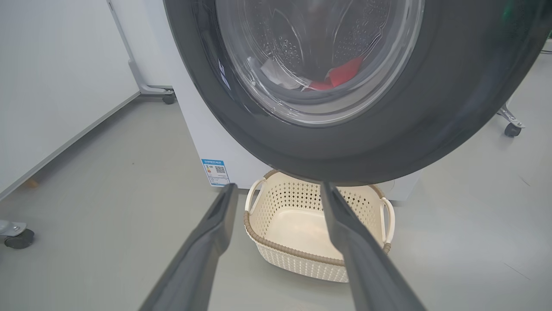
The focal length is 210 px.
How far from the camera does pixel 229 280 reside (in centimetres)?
48.4

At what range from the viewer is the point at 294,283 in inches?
18.69

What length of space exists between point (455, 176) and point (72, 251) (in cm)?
118.1

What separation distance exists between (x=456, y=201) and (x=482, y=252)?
0.536 feet

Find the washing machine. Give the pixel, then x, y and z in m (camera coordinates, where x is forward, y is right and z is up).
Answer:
(202, 128), at (0.528, -0.185, 0.092)

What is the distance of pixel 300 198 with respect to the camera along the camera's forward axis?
595 millimetres

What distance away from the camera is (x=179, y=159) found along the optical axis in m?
0.822

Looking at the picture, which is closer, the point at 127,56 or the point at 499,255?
the point at 499,255

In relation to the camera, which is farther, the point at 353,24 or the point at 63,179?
the point at 63,179

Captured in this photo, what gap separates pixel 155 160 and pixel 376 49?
0.814 m

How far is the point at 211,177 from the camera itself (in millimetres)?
640

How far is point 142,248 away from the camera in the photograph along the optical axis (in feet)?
1.797

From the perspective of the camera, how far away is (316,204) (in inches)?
23.27

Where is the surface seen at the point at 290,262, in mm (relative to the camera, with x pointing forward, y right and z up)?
(422, 28, -194)

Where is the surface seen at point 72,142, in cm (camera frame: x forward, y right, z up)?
(82.8, -83.1, 9.6)

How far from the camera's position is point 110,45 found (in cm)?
94.1

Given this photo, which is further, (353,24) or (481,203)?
(481,203)

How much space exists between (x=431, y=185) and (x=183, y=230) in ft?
2.533
